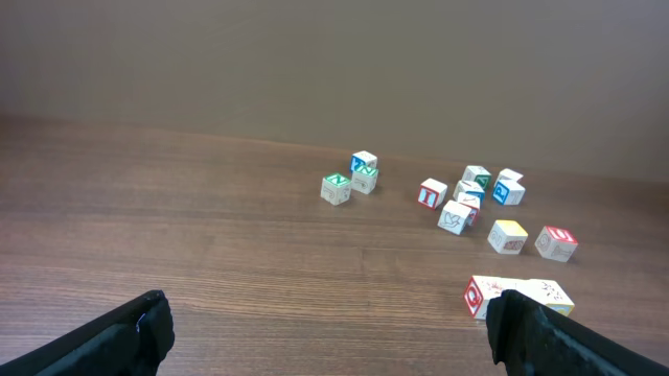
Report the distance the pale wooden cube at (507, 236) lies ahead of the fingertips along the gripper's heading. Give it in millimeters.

Something like 266 millimeters.

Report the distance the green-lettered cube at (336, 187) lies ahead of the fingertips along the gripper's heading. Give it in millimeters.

Something like 332 millimeters.

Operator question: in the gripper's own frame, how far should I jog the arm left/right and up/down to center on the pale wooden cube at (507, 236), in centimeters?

The in-plane displacement from the gripper axis to the pale wooden cube at (507, 236) amounts to 20.6 centimeters to the right and 15.7 centimeters down.

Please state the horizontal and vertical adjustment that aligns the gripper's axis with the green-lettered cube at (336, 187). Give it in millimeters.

You'd move 2 millimeters to the right and 124 millimeters down.

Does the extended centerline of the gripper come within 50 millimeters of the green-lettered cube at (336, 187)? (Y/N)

N

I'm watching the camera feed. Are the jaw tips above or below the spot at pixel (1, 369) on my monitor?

In the image, the jaw tips are above the spot at pixel (1, 369).

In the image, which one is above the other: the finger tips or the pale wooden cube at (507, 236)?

In the image, the pale wooden cube at (507, 236) is above the finger tips.

